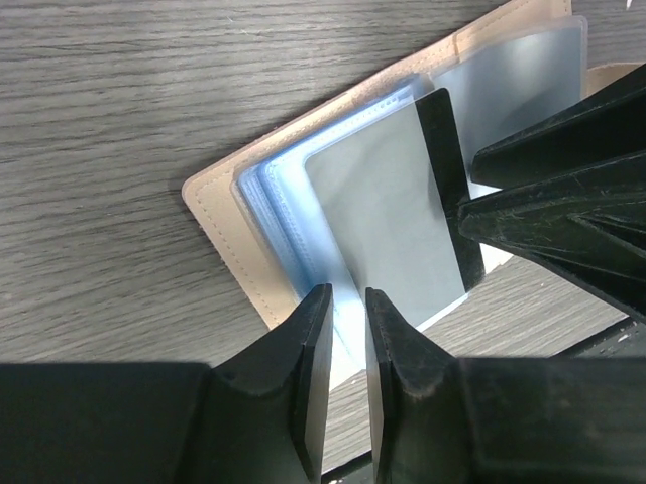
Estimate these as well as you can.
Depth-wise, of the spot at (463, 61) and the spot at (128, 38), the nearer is the spot at (128, 38).
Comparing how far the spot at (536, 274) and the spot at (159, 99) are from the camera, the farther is the spot at (536, 274).
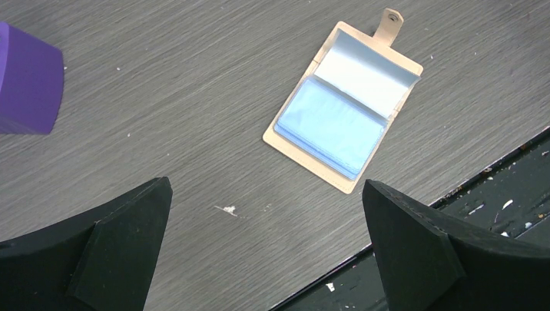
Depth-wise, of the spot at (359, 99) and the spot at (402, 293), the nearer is the spot at (402, 293).
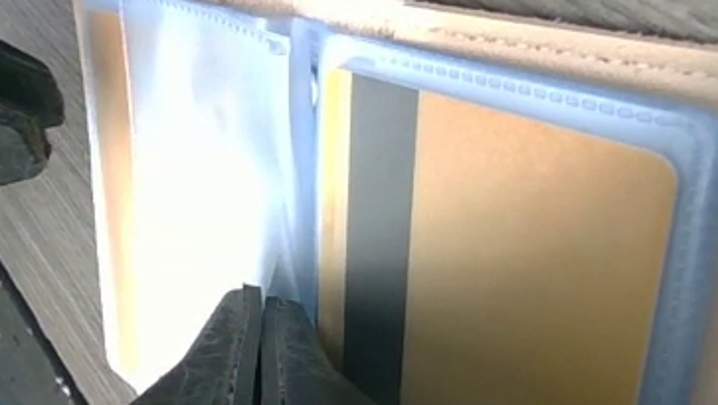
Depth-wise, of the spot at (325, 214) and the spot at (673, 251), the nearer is the spot at (673, 251).
